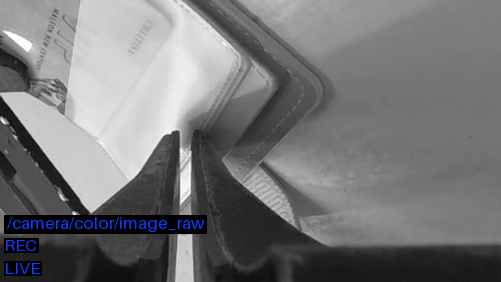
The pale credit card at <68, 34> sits 0.05 metres from the gripper's fingertips.
